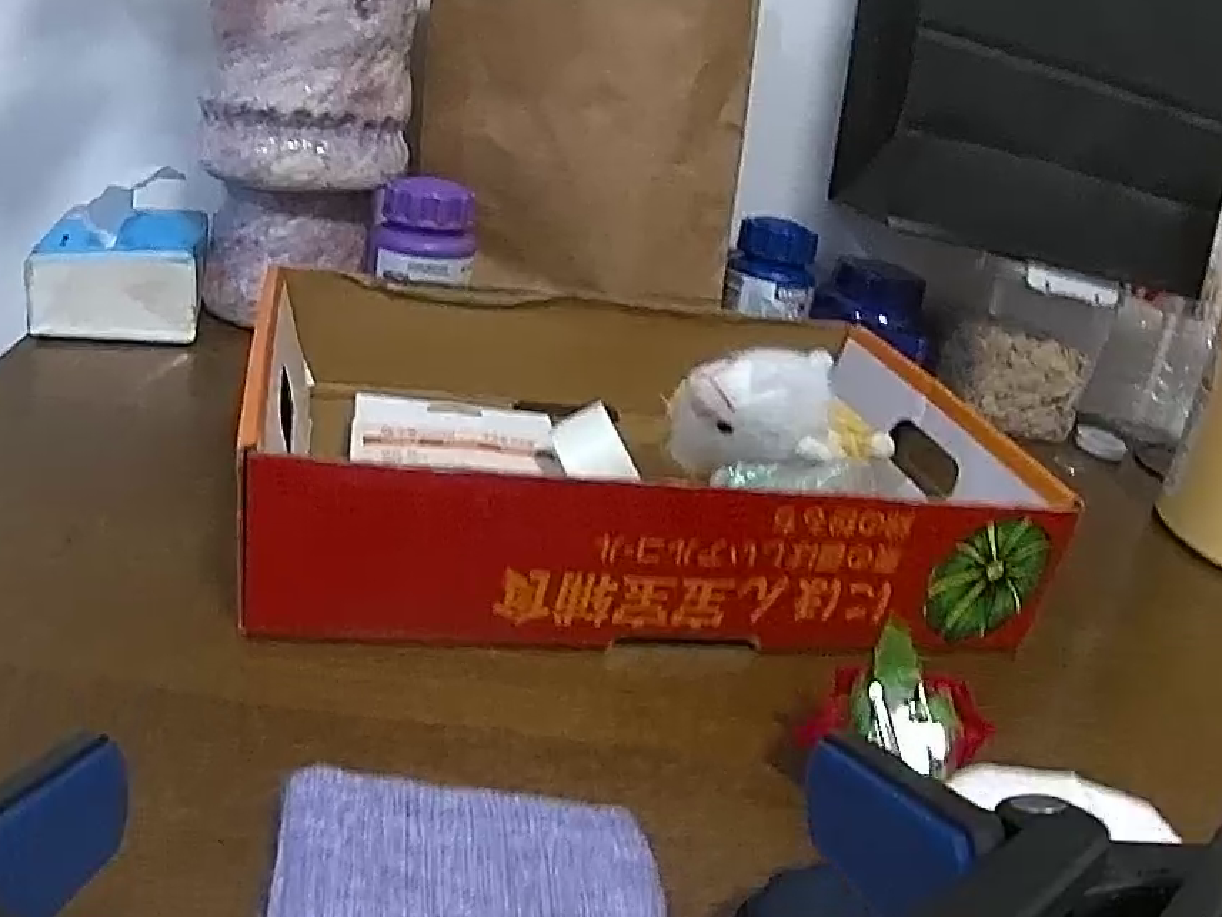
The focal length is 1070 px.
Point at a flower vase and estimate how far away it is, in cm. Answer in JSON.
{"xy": [304, 140], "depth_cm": 58.6}
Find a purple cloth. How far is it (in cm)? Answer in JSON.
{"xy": [461, 897], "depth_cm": 24.0}
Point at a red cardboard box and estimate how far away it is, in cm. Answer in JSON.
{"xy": [647, 576], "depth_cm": 36.5}
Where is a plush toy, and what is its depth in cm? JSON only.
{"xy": [754, 412], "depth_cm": 41.2}
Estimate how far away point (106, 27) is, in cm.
67.8
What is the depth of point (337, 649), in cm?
36.3
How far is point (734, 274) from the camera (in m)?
0.688
